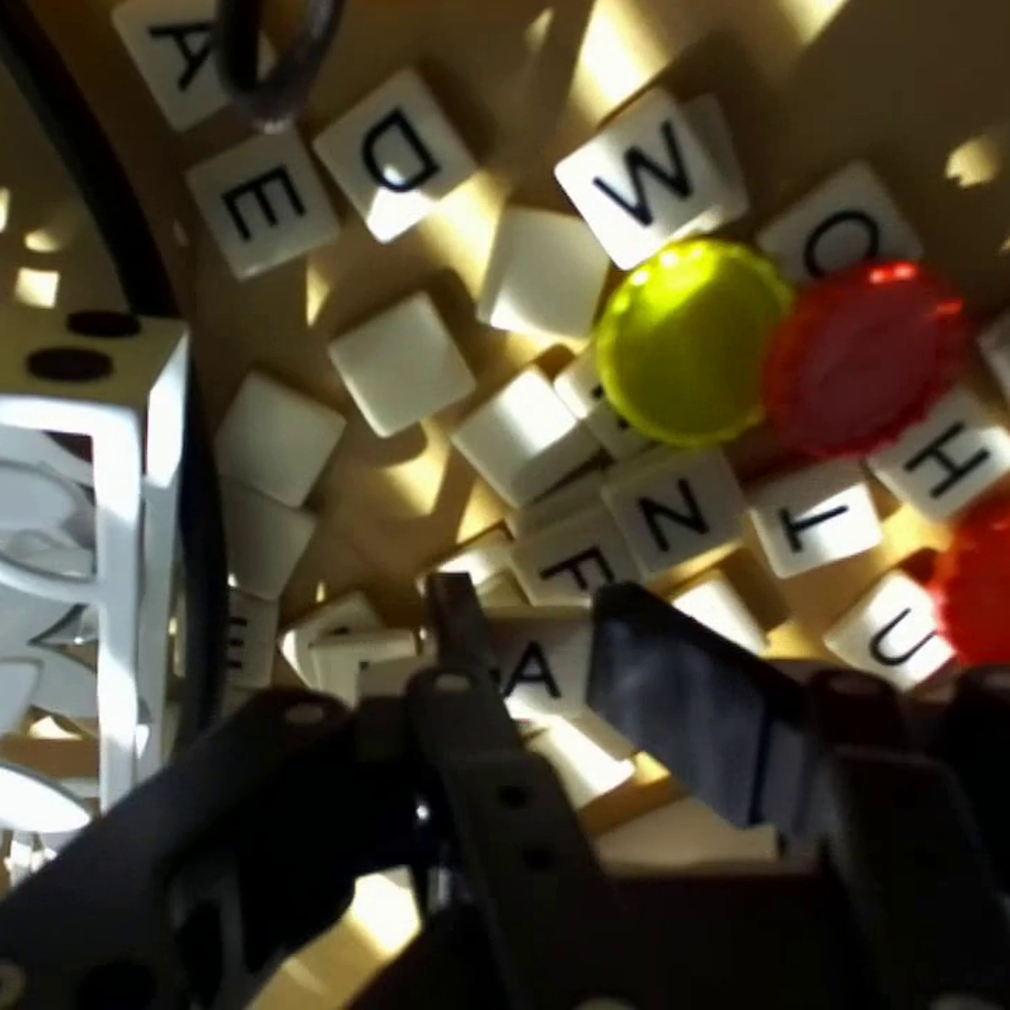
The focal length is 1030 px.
The physical width of the tile near (393, 152) comes out to 19 mm.
The z-distance from the camera to the tile near (393, 152) is 157 mm.
